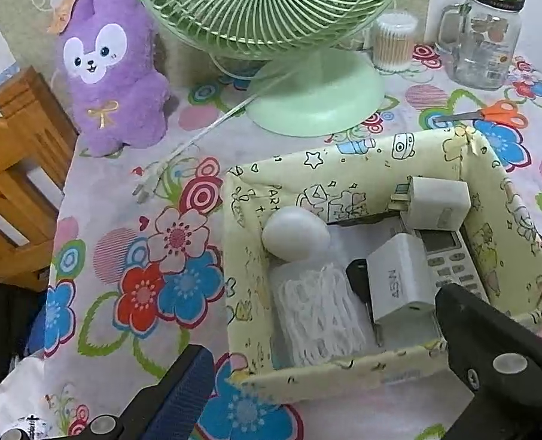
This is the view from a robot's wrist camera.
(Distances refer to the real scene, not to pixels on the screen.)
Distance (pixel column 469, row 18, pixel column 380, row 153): 26.6 centimetres.
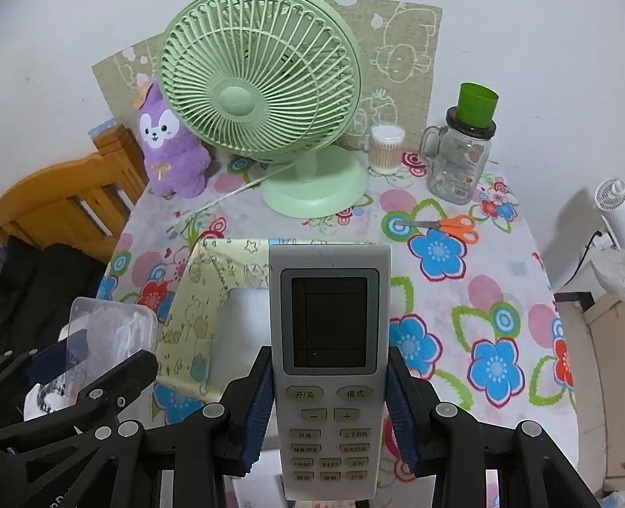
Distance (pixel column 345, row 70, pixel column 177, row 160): 33.2 centimetres.
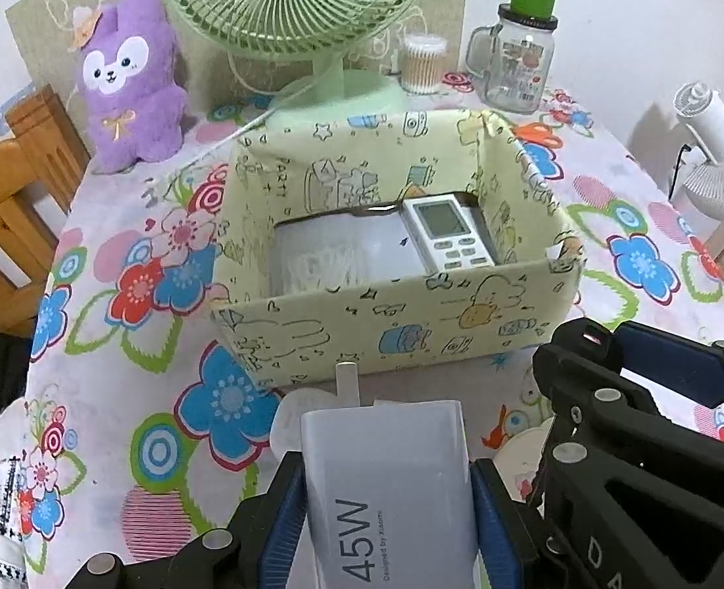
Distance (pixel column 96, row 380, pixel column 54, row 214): 45.3 centimetres.
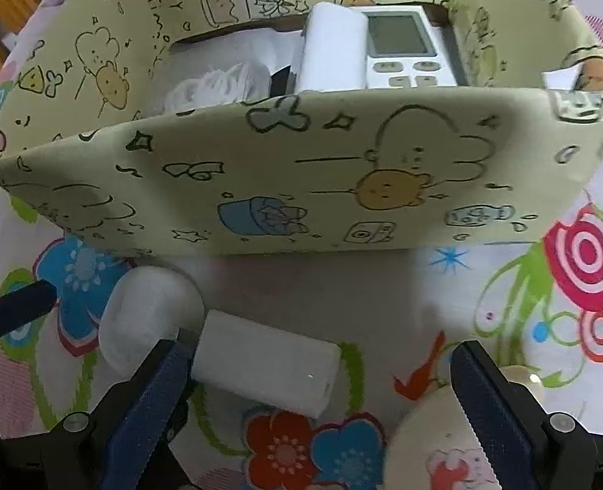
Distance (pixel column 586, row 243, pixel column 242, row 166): 16.6 centimetres.
